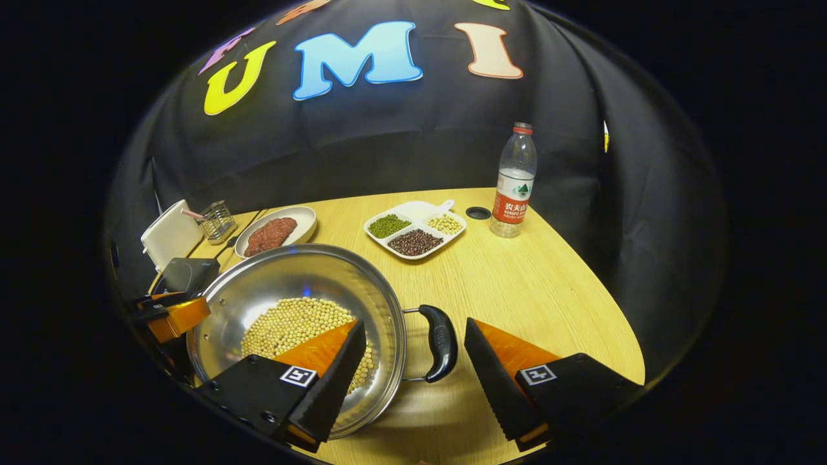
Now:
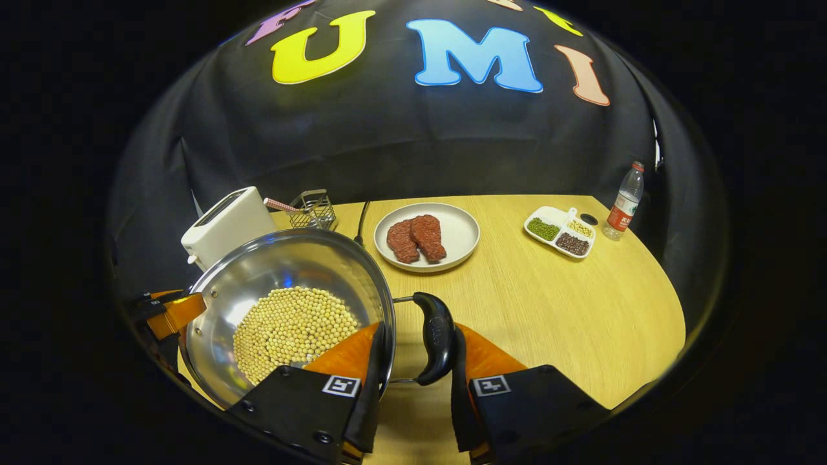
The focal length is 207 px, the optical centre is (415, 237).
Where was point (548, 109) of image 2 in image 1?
[431, 95]
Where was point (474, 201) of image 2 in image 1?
[346, 203]
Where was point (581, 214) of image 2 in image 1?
[470, 208]
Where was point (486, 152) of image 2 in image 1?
[361, 152]
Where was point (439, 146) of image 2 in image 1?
[317, 153]
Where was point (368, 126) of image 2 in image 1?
[264, 143]
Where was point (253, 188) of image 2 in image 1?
[182, 202]
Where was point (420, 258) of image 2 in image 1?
hidden
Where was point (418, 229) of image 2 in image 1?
[268, 229]
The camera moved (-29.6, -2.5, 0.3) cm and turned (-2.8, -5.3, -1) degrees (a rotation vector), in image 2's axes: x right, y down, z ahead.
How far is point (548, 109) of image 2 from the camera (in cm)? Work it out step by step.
Same point in image 1: (431, 95)
Lens distortion: too large to triangulate
Depth by eye ≈ 39.4 cm
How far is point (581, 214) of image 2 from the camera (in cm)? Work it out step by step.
Same point in image 1: (470, 208)
Lens distortion: too large to triangulate
Depth by eye ≈ 44.5 cm
